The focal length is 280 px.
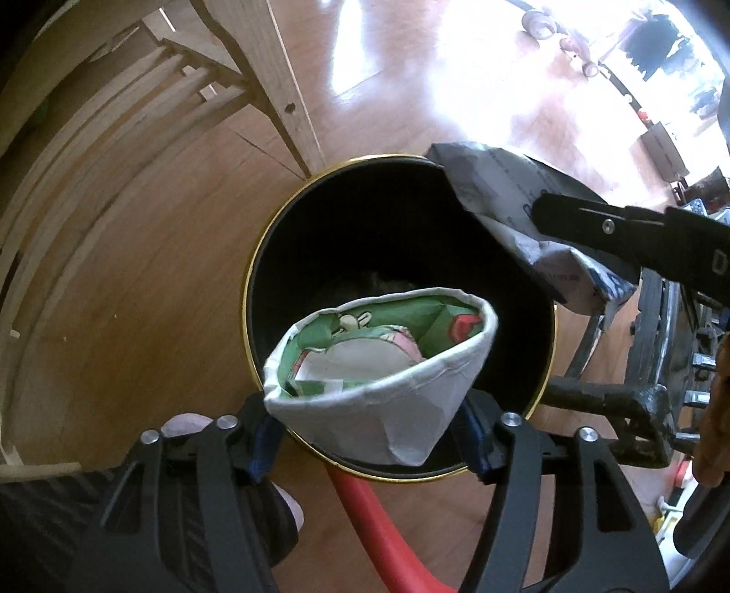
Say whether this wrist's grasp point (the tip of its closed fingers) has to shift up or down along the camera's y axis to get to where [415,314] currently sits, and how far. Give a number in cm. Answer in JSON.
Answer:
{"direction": "up", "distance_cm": 2.9}

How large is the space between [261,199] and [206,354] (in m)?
0.273

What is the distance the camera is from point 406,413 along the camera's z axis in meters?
0.069

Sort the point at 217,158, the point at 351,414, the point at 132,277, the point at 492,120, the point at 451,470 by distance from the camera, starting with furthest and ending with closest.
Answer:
1. the point at 492,120
2. the point at 217,158
3. the point at 132,277
4. the point at 451,470
5. the point at 351,414

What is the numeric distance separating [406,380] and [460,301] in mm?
38

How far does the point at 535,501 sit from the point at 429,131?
66.4cm

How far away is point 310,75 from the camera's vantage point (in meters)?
0.531

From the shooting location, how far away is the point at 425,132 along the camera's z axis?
543 mm

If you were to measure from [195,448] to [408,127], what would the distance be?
25.57 inches

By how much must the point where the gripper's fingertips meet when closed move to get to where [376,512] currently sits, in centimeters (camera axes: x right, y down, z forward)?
(1.3, 23.5, 14.5)

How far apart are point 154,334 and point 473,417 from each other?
19.04 inches

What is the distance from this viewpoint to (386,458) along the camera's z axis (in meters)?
0.078

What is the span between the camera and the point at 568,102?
775 mm

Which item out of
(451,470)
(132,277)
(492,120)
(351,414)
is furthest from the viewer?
(492,120)

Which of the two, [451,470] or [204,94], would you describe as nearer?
[451,470]

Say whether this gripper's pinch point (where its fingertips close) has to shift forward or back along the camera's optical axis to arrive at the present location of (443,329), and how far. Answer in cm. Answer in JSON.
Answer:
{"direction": "back", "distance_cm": 3.9}

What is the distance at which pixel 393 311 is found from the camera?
98 millimetres

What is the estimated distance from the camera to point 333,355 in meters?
0.093

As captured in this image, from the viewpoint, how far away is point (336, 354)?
93 mm

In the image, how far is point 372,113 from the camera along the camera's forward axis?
1.742 ft

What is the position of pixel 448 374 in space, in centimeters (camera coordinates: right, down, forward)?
(2.1, 2.0, 6.9)

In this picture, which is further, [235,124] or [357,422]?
[235,124]

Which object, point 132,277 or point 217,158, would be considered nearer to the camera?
point 132,277

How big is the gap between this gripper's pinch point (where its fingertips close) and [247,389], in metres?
0.331

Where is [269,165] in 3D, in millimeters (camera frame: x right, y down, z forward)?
(-176, -239, 453)

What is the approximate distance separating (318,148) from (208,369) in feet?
1.191

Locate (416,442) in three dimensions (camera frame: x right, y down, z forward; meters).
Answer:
(0.015, 0.044, 0.075)
